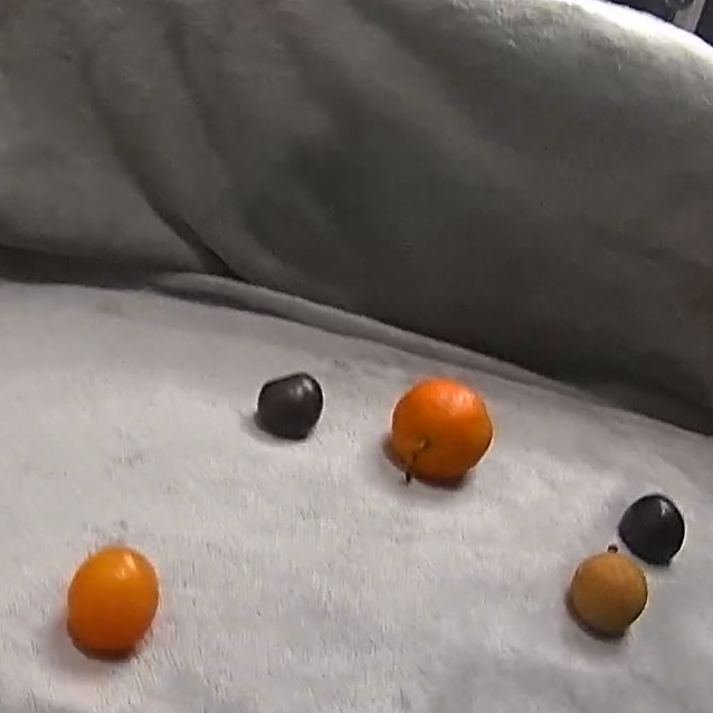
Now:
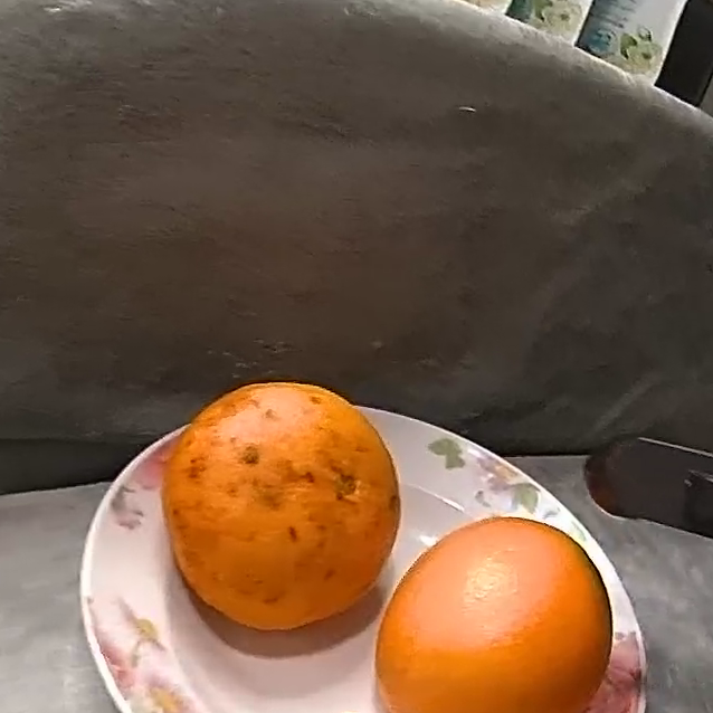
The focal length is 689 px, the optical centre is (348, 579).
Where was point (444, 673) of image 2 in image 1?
out of view
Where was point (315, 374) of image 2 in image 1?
out of view
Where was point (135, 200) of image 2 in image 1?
out of view
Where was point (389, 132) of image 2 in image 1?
out of view
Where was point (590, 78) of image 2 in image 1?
out of view
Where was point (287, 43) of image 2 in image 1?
out of view
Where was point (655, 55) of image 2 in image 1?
out of view
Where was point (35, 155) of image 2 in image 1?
out of view
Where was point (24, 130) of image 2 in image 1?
out of view
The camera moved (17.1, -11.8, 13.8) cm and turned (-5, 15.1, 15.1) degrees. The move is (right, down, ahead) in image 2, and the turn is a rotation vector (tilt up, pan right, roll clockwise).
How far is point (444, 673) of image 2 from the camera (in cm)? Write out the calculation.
Same point in image 1: out of view, so can't triangulate
Estimated depth ≈ 16.6 cm
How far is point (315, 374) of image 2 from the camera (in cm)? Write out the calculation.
Same point in image 1: out of view, so can't triangulate
Estimated depth ≈ 25.9 cm
